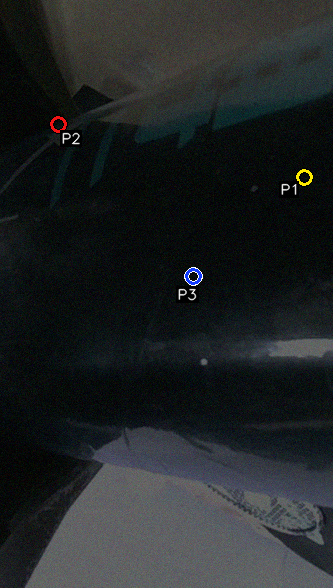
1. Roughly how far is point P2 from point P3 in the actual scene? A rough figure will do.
In the real scene, point P2 and point P3 are separated by 5 cm, point to point.
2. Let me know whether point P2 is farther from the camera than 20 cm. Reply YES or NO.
NO
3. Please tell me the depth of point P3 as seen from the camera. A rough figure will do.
The distance between the lens and point P3 is 7 cm.
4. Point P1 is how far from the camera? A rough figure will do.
Point P1 lies at roughly 6 cm from the camera.
